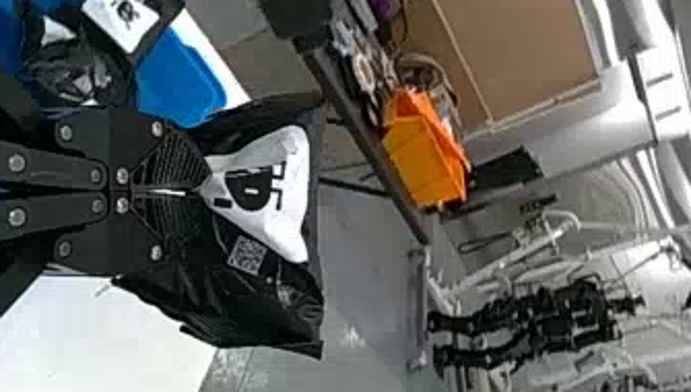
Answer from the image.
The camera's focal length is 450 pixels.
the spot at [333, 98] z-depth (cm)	121
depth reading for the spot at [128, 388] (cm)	39
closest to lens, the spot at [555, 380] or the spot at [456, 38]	spot at [456, 38]
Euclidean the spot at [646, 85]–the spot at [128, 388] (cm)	457
